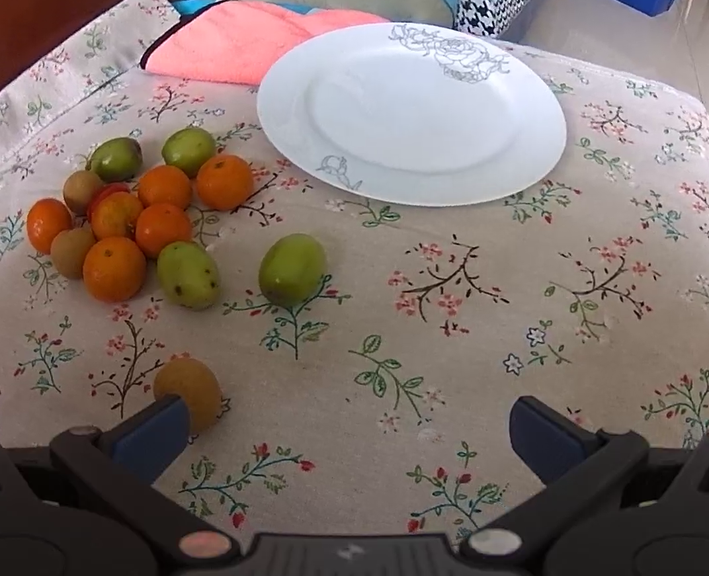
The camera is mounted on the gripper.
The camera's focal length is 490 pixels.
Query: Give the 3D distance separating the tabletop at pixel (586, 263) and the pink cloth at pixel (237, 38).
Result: About 31.1 centimetres.
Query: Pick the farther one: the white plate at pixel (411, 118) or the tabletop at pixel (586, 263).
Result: The white plate.
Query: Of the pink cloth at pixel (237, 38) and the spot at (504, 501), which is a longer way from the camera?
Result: The pink cloth at pixel (237, 38).
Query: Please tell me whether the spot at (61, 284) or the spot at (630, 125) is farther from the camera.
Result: The spot at (630, 125).
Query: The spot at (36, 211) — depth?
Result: About 23.7 centimetres.
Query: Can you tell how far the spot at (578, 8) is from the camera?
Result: About 128.4 centimetres.
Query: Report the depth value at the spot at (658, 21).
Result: About 129.3 centimetres.
